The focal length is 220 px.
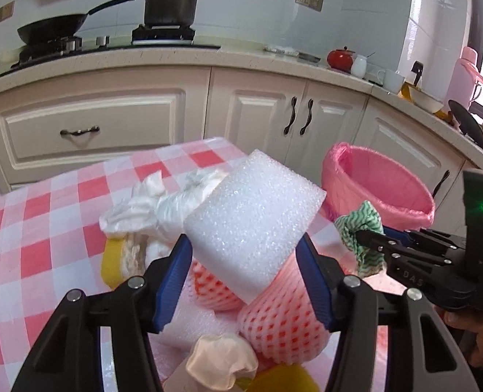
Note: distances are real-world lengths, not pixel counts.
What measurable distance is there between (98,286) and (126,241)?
0.08 metres

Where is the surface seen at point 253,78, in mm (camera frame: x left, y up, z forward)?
(-31, 319, 553)

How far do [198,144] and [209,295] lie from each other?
372 millimetres

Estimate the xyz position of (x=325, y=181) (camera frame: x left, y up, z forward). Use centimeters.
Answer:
(-15.4, 2.5, 39.0)

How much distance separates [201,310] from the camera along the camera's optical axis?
0.17m

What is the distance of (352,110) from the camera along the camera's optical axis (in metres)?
0.72

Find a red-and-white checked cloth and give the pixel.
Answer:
(26, 246)

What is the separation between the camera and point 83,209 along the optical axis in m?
0.28

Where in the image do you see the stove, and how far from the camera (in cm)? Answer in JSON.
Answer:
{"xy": [163, 34], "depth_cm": 56.3}

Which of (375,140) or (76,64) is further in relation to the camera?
(375,140)

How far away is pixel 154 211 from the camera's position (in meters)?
0.20

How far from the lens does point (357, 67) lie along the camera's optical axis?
31.58 inches

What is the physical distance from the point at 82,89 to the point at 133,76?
143mm

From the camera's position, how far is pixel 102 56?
0.37m

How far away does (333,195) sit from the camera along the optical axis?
0.36 metres

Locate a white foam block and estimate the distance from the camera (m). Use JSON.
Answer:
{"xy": [252, 224], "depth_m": 0.105}

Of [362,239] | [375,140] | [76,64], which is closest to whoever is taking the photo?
[362,239]

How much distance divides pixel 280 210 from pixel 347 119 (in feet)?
2.62

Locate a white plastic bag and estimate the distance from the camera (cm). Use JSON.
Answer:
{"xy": [157, 209], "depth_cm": 20.0}

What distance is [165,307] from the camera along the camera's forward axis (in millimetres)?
74

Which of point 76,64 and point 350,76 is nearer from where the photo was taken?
point 76,64
